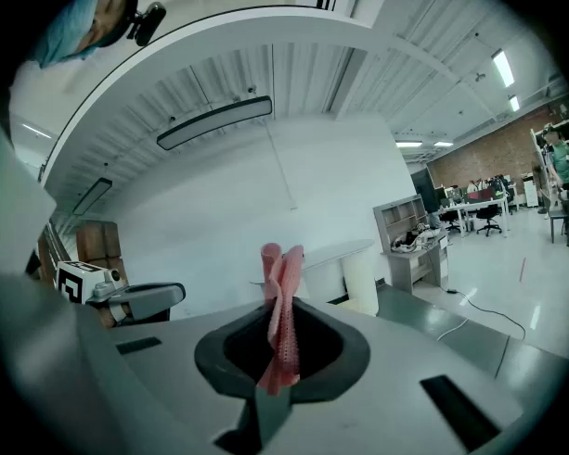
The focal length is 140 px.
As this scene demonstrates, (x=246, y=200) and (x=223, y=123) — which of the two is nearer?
(x=223, y=123)

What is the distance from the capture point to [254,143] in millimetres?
1593

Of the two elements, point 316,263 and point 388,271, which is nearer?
point 316,263

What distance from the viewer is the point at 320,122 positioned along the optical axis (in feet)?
5.416

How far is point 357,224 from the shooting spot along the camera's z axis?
5.247ft

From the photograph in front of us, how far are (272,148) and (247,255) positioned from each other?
1325mm

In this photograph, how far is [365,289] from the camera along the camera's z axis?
3.612ft

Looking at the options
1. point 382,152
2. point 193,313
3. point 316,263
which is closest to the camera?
point 316,263

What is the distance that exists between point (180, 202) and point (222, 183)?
610mm

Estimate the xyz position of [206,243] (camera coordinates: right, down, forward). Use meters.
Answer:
(-0.914, 0.185, 1.509)

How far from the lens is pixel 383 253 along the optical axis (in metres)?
1.570

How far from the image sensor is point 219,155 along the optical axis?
5.140ft

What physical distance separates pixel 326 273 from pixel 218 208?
1.481m

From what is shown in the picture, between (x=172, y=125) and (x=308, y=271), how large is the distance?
2.300 meters

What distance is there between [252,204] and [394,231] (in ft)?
5.952

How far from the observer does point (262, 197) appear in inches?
61.53

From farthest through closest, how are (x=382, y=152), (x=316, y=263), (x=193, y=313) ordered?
(x=382, y=152)
(x=193, y=313)
(x=316, y=263)

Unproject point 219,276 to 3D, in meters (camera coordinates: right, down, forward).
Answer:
(-0.760, 0.575, 1.496)

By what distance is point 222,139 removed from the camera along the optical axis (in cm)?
157.9

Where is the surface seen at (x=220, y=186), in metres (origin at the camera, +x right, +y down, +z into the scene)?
(-0.765, -0.488, 1.548)

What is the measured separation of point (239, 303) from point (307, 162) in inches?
74.54

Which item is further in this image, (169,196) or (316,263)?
(169,196)

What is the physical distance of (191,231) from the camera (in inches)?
59.34
